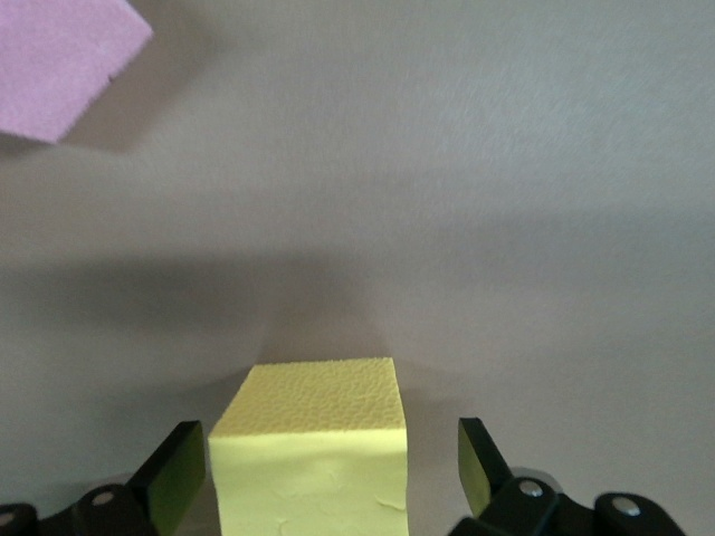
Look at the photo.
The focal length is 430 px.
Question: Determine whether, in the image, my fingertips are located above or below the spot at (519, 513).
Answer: In the image, the fingertips are above the spot at (519, 513).

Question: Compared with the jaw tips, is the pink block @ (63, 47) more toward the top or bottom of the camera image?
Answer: The pink block @ (63, 47) is closer to the top edge than the jaw tips.

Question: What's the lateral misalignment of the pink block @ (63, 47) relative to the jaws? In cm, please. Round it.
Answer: For the pink block @ (63, 47): 8cm left.

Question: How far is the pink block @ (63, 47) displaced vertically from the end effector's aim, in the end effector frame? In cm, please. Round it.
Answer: You need 13cm up.

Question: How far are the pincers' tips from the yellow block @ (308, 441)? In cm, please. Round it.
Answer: About 4cm straight-line.

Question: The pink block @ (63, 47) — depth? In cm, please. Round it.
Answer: Around 14cm.

